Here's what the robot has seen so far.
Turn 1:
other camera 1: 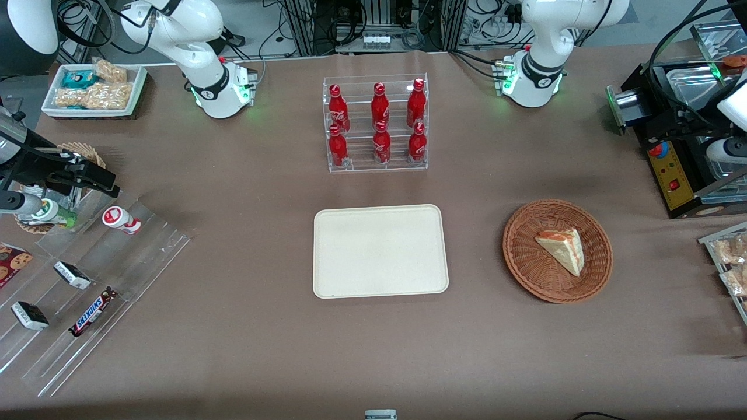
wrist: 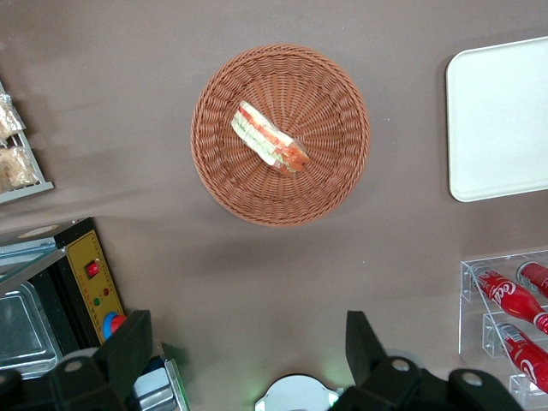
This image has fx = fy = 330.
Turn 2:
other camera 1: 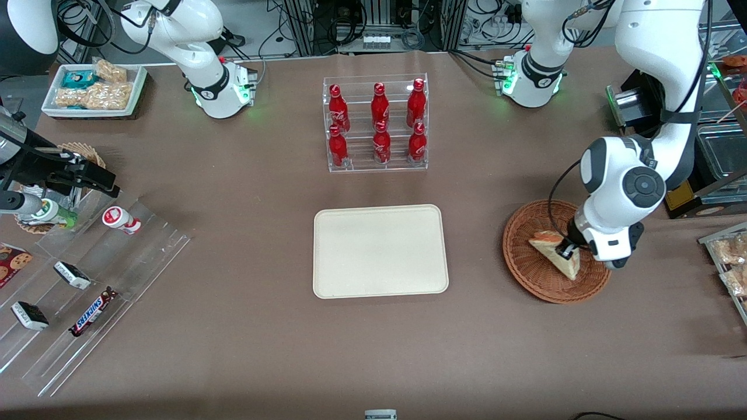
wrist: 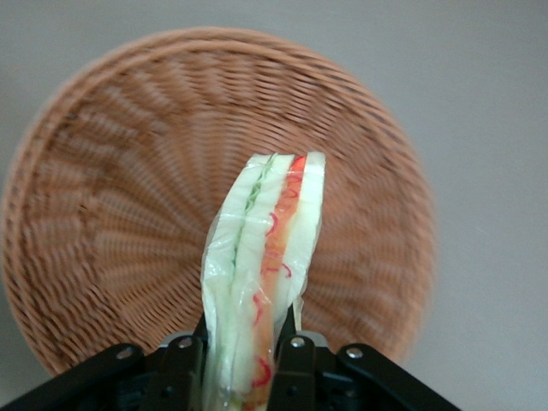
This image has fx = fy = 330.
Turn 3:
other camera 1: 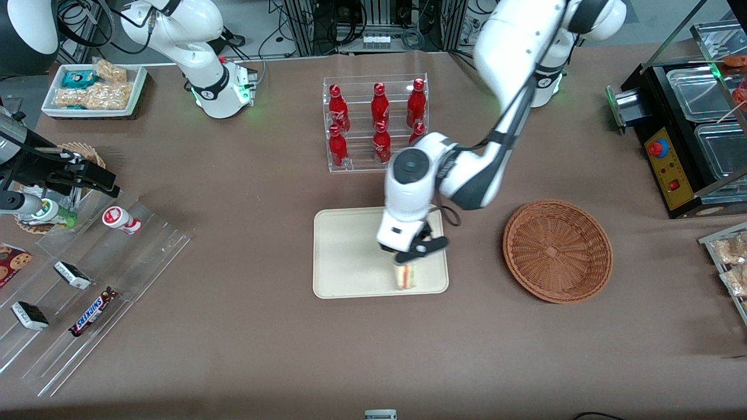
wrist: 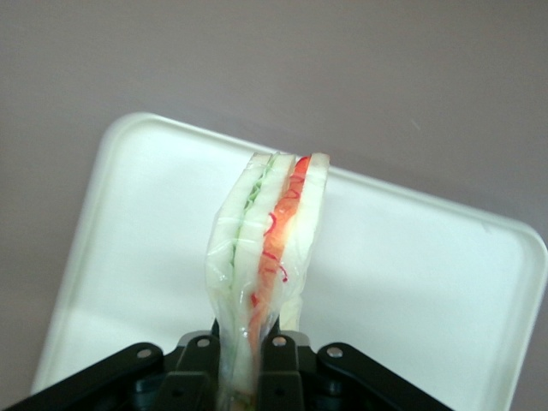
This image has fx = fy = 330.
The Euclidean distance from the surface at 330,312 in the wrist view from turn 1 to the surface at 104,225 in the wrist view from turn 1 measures 483 millimeters.
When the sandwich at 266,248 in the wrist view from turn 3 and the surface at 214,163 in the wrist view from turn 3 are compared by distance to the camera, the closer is the sandwich at 266,248 in the wrist view from turn 3.
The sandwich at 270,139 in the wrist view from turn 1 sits 492 millimeters from the camera.
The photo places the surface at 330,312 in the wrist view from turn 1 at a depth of 688 millimeters.
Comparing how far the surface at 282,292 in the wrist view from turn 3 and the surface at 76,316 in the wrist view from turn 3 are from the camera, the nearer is the surface at 282,292 in the wrist view from turn 3.
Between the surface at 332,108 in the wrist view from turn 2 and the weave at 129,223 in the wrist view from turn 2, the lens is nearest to the surface at 332,108 in the wrist view from turn 2.
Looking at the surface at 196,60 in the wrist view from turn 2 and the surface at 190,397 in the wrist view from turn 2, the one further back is the surface at 196,60 in the wrist view from turn 2.
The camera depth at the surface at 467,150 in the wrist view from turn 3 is 283 millimeters.
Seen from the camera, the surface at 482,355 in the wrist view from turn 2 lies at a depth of 286 millimeters.
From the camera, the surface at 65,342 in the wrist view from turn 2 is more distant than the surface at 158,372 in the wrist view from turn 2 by 143 millimeters.
